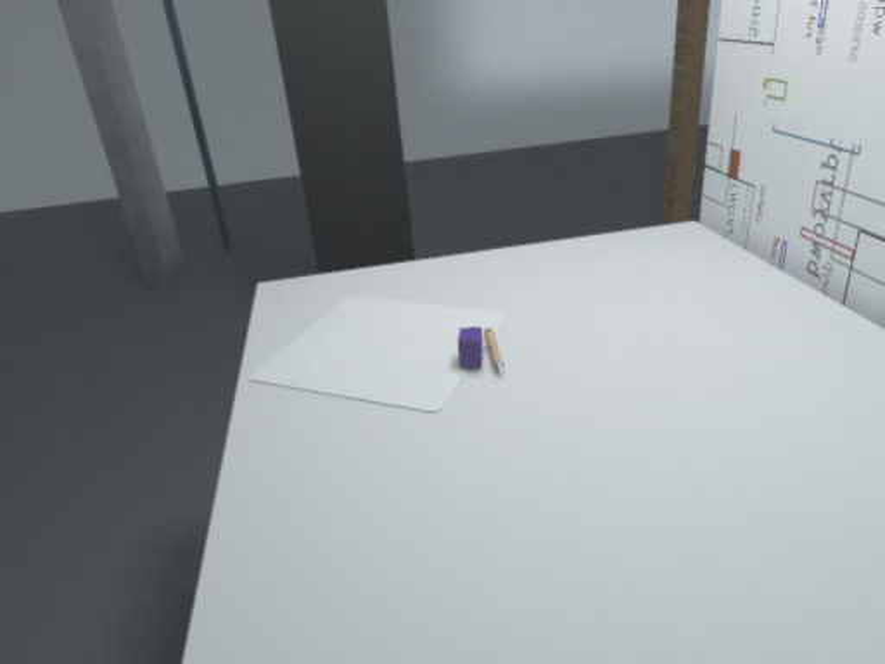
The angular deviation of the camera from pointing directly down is 63 deg.
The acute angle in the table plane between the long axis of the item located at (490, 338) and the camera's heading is 2 deg.
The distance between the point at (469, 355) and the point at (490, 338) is 6.2 centimeters.
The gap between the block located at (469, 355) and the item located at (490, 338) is 0.8 centimeters.
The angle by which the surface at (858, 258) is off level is 90 deg.
